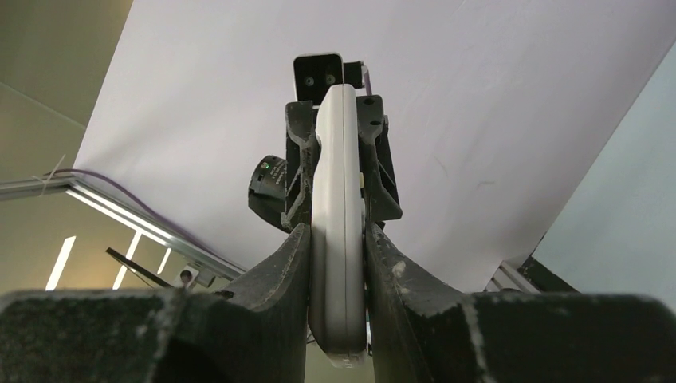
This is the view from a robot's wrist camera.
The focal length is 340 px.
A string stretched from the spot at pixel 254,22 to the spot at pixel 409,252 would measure 559mm.
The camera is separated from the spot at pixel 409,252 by 720mm.
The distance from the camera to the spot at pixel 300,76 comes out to 286mm.
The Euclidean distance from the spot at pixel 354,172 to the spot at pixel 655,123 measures 587mm.
